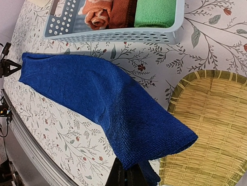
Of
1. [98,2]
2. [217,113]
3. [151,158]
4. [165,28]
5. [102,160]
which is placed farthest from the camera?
[102,160]

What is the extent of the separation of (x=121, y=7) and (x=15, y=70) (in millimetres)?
546

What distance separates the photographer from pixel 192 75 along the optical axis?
17.4 cm

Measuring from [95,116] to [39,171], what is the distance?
18.48 inches

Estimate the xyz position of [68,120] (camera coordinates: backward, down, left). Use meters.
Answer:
(-0.342, 0.074, 0.147)

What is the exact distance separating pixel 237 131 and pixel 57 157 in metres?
0.484

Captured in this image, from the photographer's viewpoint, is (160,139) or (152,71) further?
(152,71)

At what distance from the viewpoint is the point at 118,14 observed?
0.650 feet

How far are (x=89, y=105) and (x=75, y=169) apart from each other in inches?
8.32

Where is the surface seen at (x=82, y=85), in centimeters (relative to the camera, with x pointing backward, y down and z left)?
(-30.4, -1.6, 9.4)

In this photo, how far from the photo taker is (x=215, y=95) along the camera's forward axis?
178 mm

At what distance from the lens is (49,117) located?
38.5 centimetres

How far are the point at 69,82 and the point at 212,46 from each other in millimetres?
322

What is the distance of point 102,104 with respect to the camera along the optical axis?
275mm

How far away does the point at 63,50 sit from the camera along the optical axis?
0.347m

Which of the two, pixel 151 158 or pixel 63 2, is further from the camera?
pixel 63 2

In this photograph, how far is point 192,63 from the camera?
0.673 feet

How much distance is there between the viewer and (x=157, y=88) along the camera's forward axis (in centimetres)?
23.4

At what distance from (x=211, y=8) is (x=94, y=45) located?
10.18 inches

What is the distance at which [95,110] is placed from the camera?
0.928ft

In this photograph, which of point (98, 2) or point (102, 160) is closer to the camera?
point (98, 2)

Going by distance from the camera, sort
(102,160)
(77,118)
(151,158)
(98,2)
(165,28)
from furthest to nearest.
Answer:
1. (77,118)
2. (102,160)
3. (98,2)
4. (165,28)
5. (151,158)

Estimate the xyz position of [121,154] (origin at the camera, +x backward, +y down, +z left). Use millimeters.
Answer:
(-85, 41, 2)
